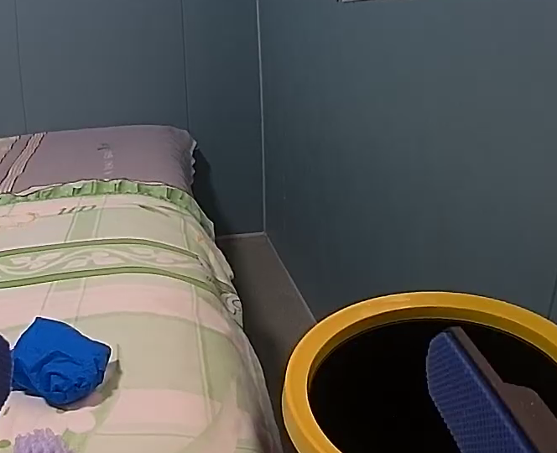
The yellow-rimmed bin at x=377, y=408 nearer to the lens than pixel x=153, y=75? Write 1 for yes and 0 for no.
1
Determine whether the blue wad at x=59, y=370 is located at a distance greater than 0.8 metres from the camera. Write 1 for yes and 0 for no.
0
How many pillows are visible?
There is one pillow visible.
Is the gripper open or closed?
Wide open
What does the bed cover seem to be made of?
Fabric
